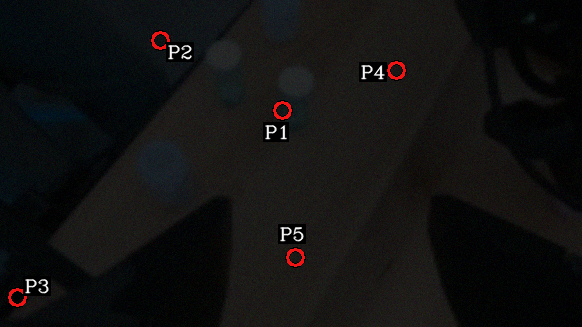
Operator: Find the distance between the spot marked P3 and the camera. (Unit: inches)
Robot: 15.1 inches
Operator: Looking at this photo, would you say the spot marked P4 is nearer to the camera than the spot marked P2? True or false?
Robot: true
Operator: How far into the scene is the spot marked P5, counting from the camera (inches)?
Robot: 13.8 inches
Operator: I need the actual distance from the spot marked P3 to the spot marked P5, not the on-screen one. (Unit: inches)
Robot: 9.2 inches
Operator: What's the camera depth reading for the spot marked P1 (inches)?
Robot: 14.5 inches
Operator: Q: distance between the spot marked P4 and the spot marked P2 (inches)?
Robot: 48.0 inches
